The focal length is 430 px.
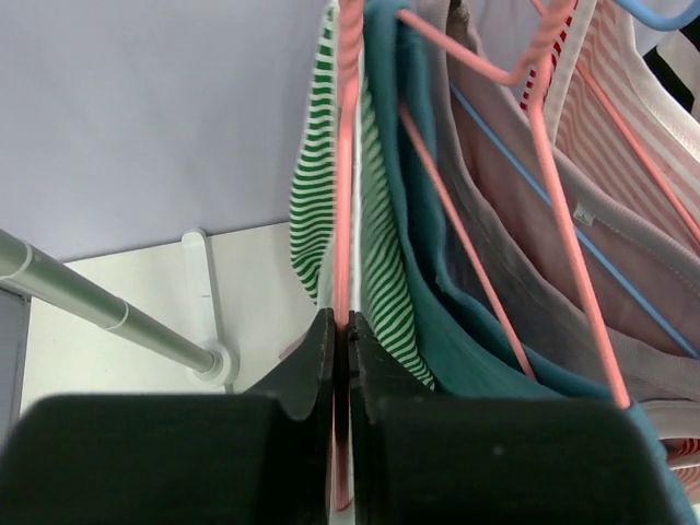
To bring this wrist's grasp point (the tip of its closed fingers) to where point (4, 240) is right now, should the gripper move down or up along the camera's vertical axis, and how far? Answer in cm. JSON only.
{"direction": "up", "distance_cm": 3.1}

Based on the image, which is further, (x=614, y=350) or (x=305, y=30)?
(x=305, y=30)

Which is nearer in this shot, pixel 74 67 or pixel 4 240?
pixel 4 240

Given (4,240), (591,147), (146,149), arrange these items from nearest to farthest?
(4,240) → (591,147) → (146,149)

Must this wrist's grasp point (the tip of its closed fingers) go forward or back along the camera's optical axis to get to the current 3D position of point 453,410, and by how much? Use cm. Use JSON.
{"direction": "back", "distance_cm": 11.5}

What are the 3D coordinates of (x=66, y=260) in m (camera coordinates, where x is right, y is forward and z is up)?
(-0.401, 0.593, 0.008)

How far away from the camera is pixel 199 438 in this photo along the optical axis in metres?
0.033

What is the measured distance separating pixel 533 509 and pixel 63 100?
429mm

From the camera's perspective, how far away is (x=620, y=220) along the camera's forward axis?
20.2cm

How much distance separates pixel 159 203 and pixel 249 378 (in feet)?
0.782

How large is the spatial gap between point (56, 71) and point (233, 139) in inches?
5.98

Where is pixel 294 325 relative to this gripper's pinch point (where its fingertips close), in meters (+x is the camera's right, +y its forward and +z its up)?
(-0.071, 0.398, -0.056)

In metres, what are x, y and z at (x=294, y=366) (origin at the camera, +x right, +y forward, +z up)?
(-0.013, 0.094, -0.022)

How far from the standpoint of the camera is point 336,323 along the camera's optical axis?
0.431 feet

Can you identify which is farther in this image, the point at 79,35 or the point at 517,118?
the point at 79,35

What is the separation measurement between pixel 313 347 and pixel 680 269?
175mm

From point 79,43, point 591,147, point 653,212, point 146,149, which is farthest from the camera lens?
point 146,149

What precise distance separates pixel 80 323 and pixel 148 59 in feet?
1.277

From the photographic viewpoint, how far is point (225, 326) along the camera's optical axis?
55.1 cm

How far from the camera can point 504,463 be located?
1.23 inches

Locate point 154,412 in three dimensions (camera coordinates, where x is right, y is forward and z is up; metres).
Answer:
(-0.016, 0.034, -0.012)

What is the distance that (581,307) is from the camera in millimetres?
252

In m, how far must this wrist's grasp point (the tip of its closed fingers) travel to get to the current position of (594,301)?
0.155

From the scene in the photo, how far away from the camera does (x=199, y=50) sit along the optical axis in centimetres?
32.6

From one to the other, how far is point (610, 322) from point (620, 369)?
2.6 cm

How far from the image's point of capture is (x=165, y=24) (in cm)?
30.1

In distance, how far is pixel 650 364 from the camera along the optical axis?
0.213m
